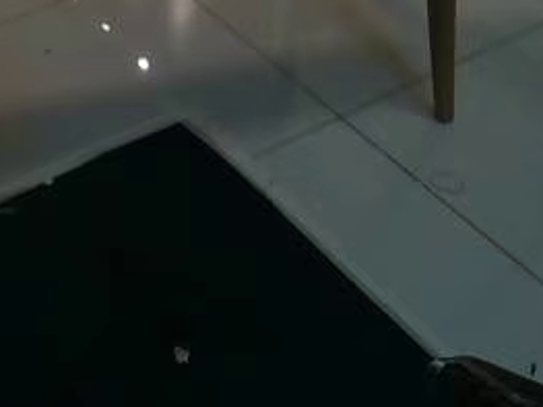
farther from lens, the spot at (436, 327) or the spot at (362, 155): spot at (362, 155)
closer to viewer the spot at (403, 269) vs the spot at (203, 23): spot at (403, 269)
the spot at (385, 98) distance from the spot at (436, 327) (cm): 41.8
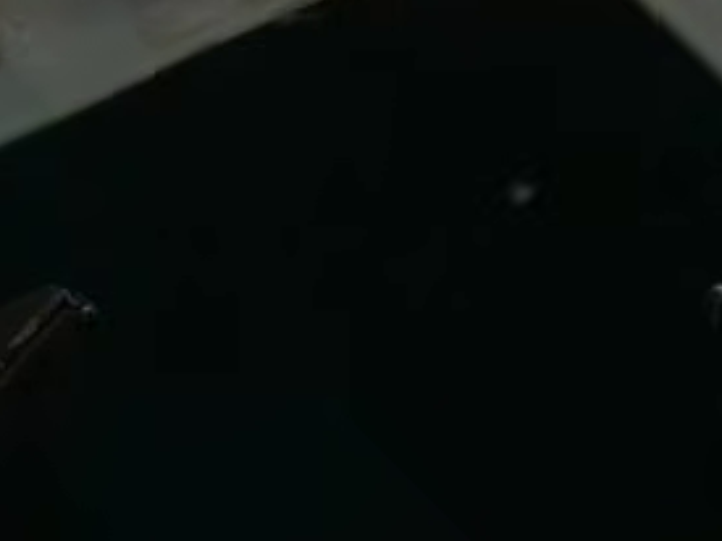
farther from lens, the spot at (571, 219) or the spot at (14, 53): spot at (14, 53)
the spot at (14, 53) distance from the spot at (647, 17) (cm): 69.7
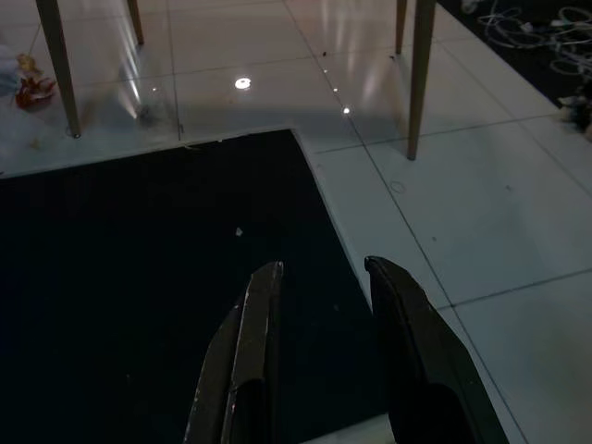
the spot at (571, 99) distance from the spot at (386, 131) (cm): 60.6
